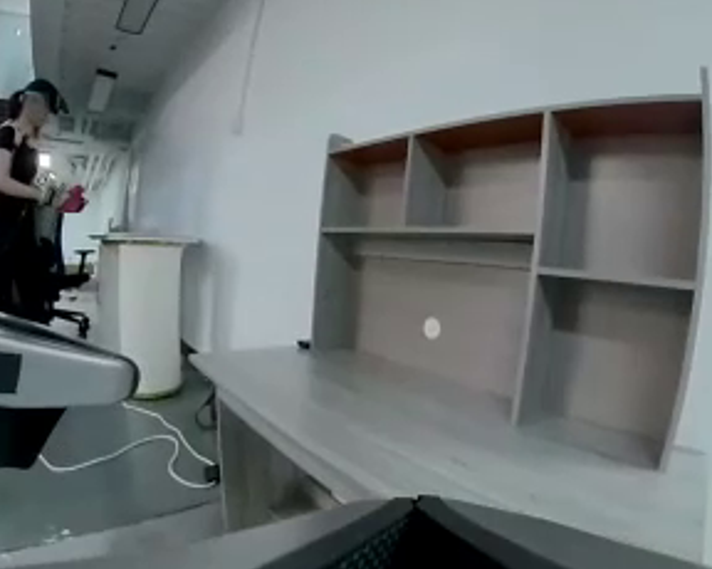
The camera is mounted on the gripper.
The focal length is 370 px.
Seen from the camera, of the surface at (359, 449) and the surface at (369, 134) the further one is the surface at (369, 134).
The distance separating the surface at (300, 144) and the surface at (577, 38) is roughly 39.3 inches.
Checking the surface at (468, 196) against the surface at (300, 144), the one with less depth is the surface at (468, 196).
The segment joining the surface at (369, 134) and the surface at (372, 303) has a length of 19.6 inches.
